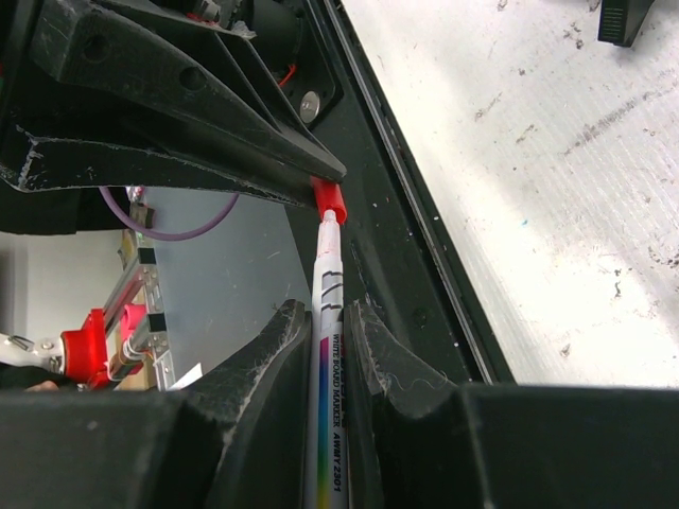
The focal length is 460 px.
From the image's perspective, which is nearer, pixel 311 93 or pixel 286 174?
pixel 286 174

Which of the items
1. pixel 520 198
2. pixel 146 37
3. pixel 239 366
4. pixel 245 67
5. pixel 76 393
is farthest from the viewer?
pixel 520 198

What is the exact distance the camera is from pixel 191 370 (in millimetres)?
643

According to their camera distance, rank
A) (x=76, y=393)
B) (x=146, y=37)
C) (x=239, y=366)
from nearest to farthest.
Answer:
(x=76, y=393) < (x=239, y=366) < (x=146, y=37)

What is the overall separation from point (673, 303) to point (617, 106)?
0.341 feet

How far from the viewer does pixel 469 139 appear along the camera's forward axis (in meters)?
0.31

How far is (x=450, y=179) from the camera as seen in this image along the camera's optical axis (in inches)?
12.65

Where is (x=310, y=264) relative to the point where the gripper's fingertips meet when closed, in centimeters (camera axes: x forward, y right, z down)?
(28.9, -2.4, -0.8)

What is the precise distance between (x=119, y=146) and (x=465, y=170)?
225 mm

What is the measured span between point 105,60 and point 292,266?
340mm

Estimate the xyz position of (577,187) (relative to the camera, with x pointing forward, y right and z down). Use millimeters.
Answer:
(254, 132, -37)

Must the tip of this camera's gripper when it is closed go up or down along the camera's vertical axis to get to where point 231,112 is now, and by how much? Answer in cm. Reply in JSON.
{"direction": "up", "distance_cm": 6.9}

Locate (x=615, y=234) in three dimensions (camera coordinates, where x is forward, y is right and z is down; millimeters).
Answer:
(239, 144, -10)

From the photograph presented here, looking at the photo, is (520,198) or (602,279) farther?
(520,198)

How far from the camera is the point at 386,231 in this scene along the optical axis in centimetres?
36.6

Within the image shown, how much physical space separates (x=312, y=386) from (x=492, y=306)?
206mm

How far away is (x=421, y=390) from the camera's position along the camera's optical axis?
7.6cm

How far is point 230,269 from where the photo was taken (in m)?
0.57

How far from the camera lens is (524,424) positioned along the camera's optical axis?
3.1cm

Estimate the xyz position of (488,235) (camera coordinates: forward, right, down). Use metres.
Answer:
(0.296, 0.096, -0.012)

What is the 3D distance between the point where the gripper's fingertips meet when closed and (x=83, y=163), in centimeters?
9.3

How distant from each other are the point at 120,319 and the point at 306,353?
88.2cm

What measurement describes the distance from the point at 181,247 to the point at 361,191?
39.8 cm

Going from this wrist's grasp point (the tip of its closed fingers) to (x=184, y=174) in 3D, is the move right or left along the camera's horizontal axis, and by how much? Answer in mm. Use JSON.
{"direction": "left", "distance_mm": 56}

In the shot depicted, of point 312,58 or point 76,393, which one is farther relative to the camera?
point 312,58

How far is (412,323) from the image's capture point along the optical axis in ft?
1.12

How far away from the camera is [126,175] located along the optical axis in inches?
6.46
